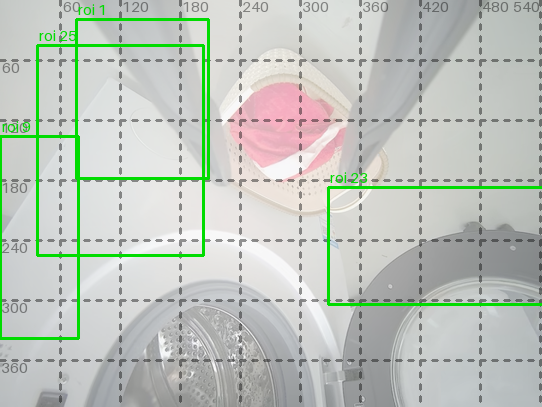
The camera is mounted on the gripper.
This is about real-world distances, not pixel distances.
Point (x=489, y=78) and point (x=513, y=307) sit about 38.7 cm from each other.
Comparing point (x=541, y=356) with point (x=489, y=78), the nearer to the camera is point (x=541, y=356).
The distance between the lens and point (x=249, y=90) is 33.9 cm.
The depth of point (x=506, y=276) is 36.5 cm.
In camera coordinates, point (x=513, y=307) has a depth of 34.3 cm.
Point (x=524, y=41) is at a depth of 38.5 cm.
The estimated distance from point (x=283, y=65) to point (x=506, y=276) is 43.0 cm.
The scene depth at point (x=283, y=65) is 35.8 cm.
